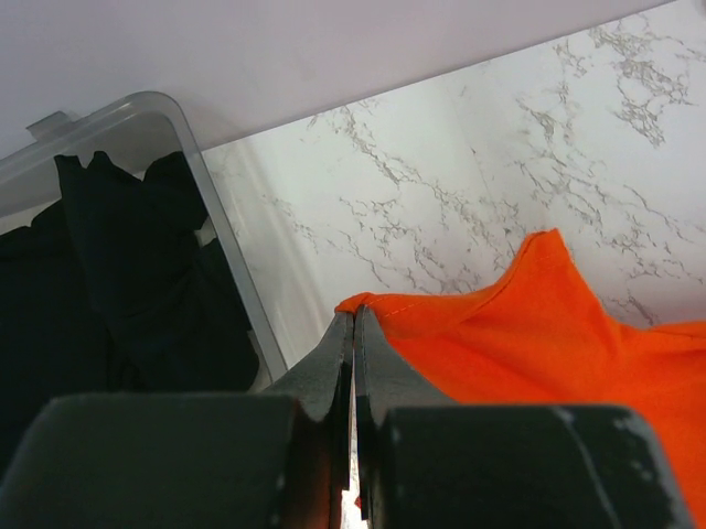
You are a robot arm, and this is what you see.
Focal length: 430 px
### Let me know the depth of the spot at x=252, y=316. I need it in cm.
Estimated at 29.7 cm.

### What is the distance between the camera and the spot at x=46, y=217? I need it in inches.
15.8 in.

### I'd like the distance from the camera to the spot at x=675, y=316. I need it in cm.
Around 33.4 cm.

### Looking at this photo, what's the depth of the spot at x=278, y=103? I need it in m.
Roughly 0.411 m from the viewpoint.

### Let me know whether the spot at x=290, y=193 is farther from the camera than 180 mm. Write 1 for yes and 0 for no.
1

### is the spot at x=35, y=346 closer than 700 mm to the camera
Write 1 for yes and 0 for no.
1

